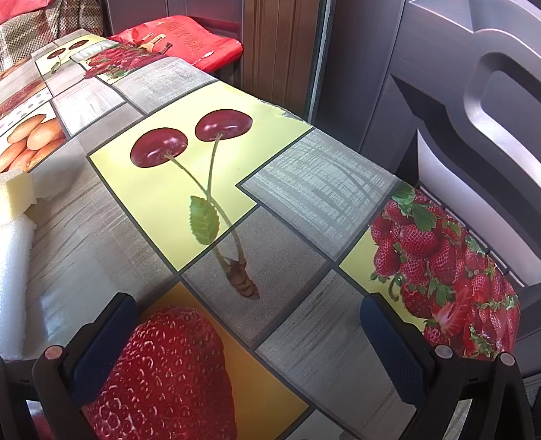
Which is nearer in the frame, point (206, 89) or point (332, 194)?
point (332, 194)

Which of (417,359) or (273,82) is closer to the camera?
(417,359)

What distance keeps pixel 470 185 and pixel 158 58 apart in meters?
0.457

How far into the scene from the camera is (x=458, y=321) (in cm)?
10.9

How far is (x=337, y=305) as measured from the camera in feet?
0.370

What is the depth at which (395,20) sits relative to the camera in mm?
253

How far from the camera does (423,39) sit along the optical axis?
9.69 inches

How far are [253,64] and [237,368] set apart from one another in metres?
0.360

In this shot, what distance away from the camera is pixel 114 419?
7.5 centimetres

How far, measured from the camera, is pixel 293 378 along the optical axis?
9.6 centimetres

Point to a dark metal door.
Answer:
(467, 98)

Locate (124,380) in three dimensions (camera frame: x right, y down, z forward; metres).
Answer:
(-0.061, 0.069, 0.086)

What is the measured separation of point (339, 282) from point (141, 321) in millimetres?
91

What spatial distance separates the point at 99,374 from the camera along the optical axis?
6.4cm

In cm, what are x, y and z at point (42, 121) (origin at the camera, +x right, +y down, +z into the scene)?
(-22.6, -10.0, 18.0)

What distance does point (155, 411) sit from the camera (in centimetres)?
8.1

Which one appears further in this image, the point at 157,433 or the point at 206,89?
the point at 206,89

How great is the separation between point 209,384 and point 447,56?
40.1 cm
